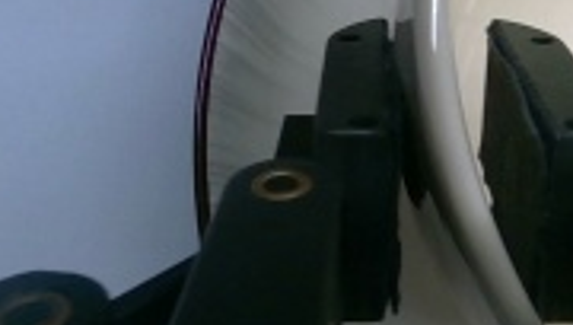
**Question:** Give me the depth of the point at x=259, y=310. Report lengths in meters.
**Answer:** approx. 0.059 m

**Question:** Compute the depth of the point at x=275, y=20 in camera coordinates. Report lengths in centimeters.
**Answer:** approx. 11.3 cm

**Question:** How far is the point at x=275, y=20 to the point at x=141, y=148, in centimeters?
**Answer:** approx. 3.6 cm

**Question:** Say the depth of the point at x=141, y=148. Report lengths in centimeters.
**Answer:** approx. 13.0 cm

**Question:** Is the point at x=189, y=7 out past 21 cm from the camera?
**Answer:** no

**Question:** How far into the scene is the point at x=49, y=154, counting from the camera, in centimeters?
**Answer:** approx. 12.8 cm

